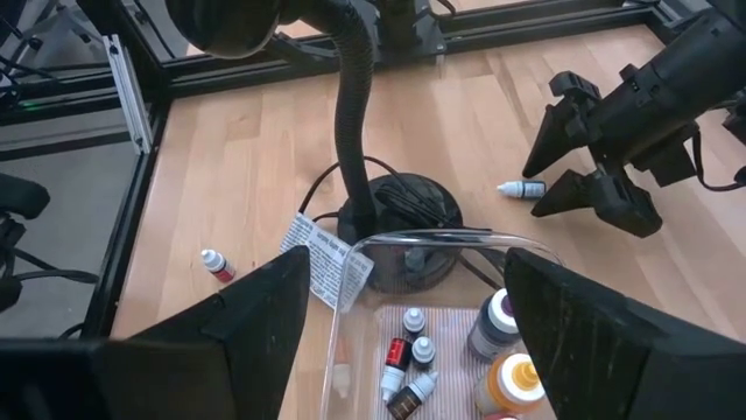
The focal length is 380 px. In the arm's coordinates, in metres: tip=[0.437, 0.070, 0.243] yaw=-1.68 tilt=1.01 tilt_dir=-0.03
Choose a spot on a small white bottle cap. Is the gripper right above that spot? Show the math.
Small white bottle cap: pixel (413, 315)
Spot straight below the gripper: (420, 417)
Gap right in the picture ~ -0.001 m
Gap up in the picture ~ 0.071 m
Picture right, in the arm's axes = (cos(yaw), sin(yaw)) = (cos(-1.68), sin(-1.68)) = (-0.109, -0.994)
Picture up, in the arm's axes = (-sin(yaw), cos(yaw)) = (0.994, -0.109)
Move = gap right * picture right + gap up * picture up = -0.001 * (-0.109, -0.994) + 0.071 * (0.994, -0.109) = (0.071, -0.007) m
Goal = tip + move = (0.437, 0.070) + (0.071, -0.007) = (0.508, 0.063) m
Distance to move = sqrt(0.071**2 + (-0.007)**2) = 0.071 m
Lined up (within 0.02 m)? 0.071 >= 0.02, so no
